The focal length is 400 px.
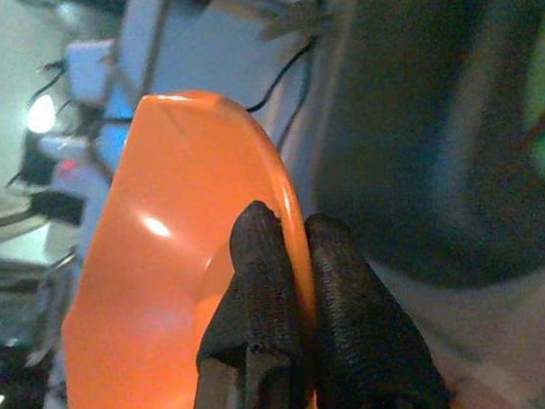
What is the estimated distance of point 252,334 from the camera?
0.198 ft

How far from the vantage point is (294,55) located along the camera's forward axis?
1.604ft

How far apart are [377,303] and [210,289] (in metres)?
0.148

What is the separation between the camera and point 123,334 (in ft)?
0.722

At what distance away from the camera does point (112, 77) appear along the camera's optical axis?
424mm

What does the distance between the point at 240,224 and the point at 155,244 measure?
5.61 inches

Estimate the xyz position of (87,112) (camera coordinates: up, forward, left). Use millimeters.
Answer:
(108, 454, 219)

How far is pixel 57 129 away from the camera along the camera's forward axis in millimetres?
479

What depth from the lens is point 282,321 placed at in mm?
62

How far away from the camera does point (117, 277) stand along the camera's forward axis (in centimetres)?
22.2

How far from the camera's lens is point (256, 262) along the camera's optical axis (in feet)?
0.237

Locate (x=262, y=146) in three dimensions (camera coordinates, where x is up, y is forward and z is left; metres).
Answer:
(0.014, 0.099, 0.003)

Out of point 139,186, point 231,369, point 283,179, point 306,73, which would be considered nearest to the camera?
point 231,369

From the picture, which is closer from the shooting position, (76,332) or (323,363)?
(323,363)

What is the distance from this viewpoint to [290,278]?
0.235 feet

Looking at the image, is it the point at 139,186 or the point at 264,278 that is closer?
the point at 264,278

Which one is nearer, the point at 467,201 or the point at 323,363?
the point at 323,363

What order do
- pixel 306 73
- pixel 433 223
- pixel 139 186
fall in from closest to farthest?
pixel 139 186
pixel 433 223
pixel 306 73

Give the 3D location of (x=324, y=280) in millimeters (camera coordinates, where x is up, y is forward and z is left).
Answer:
(-14, 70, -9)

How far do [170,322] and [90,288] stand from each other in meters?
0.052

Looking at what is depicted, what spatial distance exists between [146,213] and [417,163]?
12.53 inches

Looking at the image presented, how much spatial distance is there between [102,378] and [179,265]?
7.5 centimetres
